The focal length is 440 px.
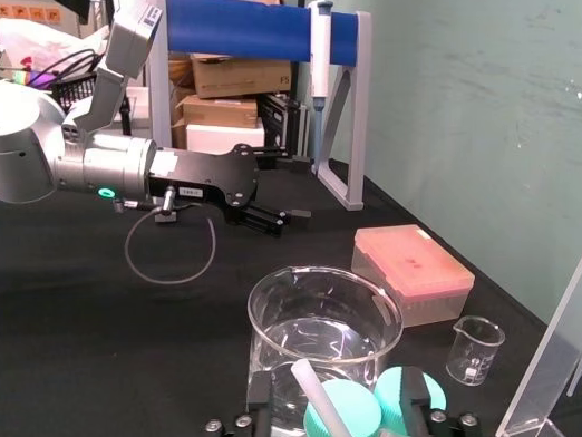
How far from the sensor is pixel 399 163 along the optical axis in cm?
121.2

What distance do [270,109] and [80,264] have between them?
149.2 centimetres

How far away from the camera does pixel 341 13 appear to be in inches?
24.16

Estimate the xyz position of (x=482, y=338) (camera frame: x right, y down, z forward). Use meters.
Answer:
(0.173, 0.109, 0.385)

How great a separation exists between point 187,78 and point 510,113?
1.601 metres

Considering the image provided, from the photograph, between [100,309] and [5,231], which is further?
[5,231]

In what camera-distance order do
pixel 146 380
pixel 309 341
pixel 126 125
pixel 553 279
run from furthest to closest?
pixel 126 125 > pixel 553 279 > pixel 146 380 > pixel 309 341

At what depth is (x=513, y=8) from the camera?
810 mm

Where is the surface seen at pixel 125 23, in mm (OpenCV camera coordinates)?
(-110, -129, 300)

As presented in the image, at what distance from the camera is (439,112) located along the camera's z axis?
1033 mm

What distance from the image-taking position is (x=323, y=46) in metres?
0.585

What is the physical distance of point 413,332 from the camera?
43.6 cm

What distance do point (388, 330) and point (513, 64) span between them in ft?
2.447

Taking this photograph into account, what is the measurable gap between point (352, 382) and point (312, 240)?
1.252 ft

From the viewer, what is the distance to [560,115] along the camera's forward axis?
726 millimetres

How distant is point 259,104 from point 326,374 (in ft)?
6.126

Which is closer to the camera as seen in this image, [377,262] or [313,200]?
[377,262]

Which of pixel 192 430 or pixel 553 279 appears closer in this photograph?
pixel 192 430

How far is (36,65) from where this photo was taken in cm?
134.8

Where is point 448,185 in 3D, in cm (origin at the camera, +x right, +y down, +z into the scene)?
(37.0, -7.7, 101.6)

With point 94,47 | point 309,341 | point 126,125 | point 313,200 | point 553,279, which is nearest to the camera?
point 309,341

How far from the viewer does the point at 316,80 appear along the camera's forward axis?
599mm

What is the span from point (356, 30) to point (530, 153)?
0.412 metres
